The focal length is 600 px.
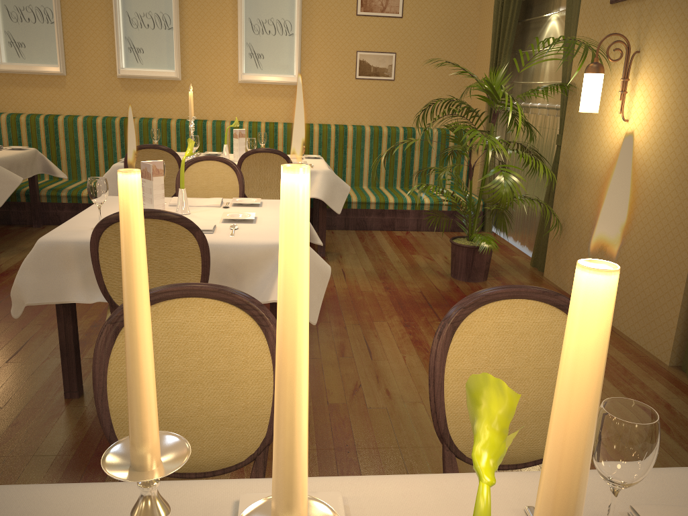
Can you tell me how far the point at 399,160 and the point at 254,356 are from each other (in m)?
5.53

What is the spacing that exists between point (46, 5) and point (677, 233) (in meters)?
6.18

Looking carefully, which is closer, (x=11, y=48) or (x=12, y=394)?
(x=12, y=394)

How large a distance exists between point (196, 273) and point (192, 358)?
0.99m

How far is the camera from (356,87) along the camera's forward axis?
6.59 metres

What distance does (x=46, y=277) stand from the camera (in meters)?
2.46

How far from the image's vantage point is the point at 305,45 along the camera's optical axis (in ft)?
21.1

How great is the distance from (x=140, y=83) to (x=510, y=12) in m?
3.85

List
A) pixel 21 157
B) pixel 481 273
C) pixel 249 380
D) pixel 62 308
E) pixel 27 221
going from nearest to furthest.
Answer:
1. pixel 249 380
2. pixel 62 308
3. pixel 481 273
4. pixel 21 157
5. pixel 27 221

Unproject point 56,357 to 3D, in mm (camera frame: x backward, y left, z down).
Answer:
(-3092, 1490, 518)

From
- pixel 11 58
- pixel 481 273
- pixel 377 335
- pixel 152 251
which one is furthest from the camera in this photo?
pixel 11 58

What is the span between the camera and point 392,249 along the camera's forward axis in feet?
18.0

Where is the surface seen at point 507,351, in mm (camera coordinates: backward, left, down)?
(-1427, -392, 223)

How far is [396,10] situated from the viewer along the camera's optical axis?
641cm

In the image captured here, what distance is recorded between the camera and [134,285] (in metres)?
0.44

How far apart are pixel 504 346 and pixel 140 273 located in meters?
1.14

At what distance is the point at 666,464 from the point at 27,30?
6.74 m

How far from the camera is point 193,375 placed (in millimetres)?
1353

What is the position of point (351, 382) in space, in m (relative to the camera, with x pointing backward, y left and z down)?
(-2.96, -0.04, 0.62)

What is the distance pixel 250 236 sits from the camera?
2.64 m

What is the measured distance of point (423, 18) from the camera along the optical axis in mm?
6460

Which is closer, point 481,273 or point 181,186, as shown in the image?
point 181,186

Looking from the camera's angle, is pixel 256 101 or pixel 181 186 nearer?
pixel 181 186
